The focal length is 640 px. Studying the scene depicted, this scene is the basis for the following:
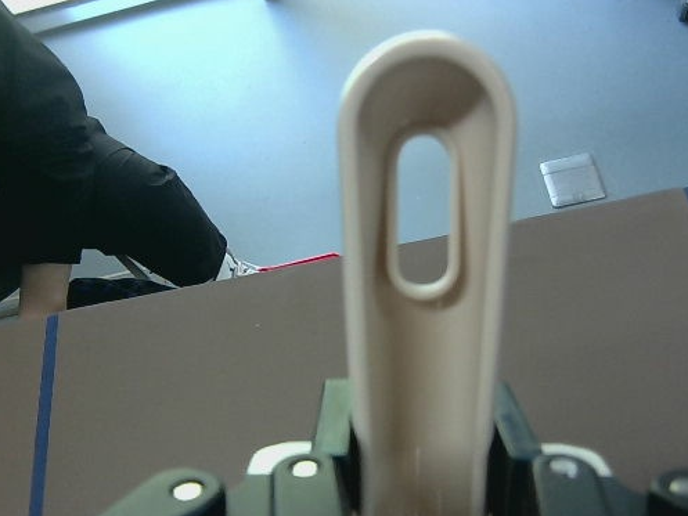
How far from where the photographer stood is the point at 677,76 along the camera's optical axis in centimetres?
151.7

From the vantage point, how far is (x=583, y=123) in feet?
4.959

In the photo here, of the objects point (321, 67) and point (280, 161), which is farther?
point (321, 67)

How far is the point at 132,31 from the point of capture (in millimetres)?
2043

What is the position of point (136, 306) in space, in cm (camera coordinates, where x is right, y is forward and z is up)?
(-15.8, 49.2, -3.7)

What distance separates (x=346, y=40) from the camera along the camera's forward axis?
1.826m

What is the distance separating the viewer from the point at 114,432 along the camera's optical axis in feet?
1.461

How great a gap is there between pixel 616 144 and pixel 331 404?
1497mm

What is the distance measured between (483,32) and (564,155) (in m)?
0.468

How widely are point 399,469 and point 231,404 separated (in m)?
0.314

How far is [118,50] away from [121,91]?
0.191 metres

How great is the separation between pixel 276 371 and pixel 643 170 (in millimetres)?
1239

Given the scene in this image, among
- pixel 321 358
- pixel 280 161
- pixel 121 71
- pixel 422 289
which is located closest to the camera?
pixel 422 289

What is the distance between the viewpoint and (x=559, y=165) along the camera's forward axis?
4.817ft

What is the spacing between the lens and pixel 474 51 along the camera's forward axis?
0.104m

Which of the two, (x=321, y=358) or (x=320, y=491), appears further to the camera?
(x=321, y=358)

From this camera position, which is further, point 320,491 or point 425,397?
point 425,397

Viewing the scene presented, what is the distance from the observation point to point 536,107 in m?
1.565

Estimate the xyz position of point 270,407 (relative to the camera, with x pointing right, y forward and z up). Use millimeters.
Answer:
(-49, 431, -101)

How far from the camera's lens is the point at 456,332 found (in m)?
0.132

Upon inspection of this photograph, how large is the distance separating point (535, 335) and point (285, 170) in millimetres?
1269

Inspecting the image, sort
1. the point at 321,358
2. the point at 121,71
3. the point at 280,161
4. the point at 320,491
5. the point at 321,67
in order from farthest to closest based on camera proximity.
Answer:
the point at 121,71 > the point at 321,67 > the point at 280,161 > the point at 321,358 > the point at 320,491

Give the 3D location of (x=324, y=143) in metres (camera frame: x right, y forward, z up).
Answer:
(-0.049, 1.646, 0.293)
